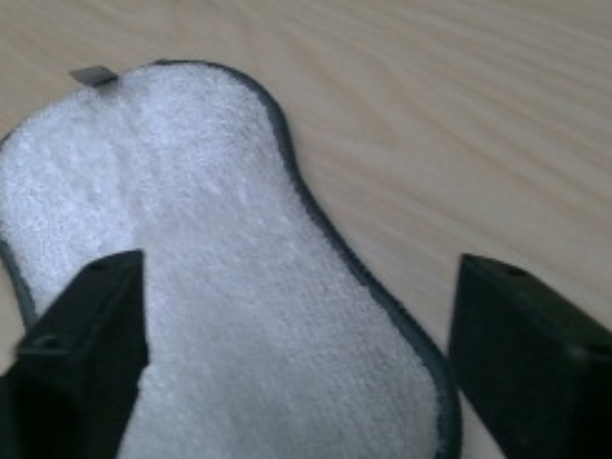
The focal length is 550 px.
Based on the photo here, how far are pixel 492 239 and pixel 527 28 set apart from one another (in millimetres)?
91

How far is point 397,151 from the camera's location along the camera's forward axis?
18.0 centimetres

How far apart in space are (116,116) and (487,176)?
0.409 feet

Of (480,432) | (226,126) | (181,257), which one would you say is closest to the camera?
(480,432)

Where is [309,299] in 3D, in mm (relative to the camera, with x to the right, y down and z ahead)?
(1, 20, 152)

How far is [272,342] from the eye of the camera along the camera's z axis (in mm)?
146

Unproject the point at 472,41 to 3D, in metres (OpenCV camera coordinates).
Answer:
(0.059, -0.067, 0.205)

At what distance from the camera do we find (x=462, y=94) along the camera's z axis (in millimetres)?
191

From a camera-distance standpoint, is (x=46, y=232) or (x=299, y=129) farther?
(x=299, y=129)

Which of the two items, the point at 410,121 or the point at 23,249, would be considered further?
the point at 410,121

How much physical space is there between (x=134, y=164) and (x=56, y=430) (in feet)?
0.410

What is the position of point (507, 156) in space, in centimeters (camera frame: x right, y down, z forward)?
(6.2, -2.2, 17.7)

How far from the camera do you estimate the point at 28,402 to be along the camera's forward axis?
0.063 metres

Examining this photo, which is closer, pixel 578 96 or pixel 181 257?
pixel 181 257

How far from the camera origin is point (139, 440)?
130 millimetres

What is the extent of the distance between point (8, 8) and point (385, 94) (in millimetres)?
169

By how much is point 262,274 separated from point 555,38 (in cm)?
13.6

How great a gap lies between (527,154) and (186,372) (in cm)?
12.2

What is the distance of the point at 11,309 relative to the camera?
0.153 meters

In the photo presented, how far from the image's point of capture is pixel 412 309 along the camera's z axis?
5.93 inches

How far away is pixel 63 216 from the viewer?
16.6 cm

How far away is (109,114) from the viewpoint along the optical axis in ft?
0.618

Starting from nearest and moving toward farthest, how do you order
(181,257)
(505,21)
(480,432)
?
1. (480,432)
2. (181,257)
3. (505,21)
